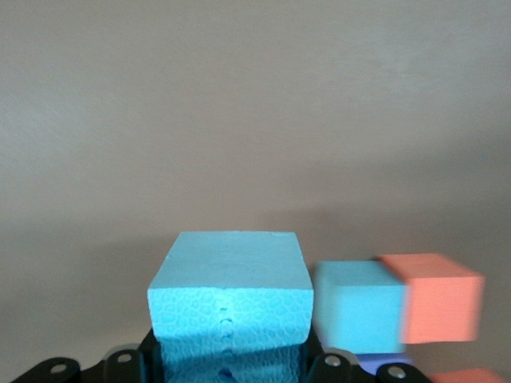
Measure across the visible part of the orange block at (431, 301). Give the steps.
Real size ≈ 8.2 cm
Endpoints: (430, 253), (433, 340)
Size in the image = √((433 - 430)² + (340 - 253)²) = 87 px
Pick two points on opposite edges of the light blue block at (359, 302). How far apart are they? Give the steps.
Real size ≈ 8.1 cm
Endpoints: (358, 353), (360, 262)
Size in the image = √((360 - 358)² + (353 - 262)²) = 91 px
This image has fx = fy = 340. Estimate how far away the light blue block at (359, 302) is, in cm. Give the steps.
Distance from the camera = focal length · real size / size in the image = 340 · 8.1 / 91 = 30.3 cm
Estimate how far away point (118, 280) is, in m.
0.32
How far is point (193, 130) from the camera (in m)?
0.30
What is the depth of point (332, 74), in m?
0.30
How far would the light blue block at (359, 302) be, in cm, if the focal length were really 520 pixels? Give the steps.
Distance from the camera = focal length · real size / size in the image = 520 · 8.1 / 91 = 46.3 cm
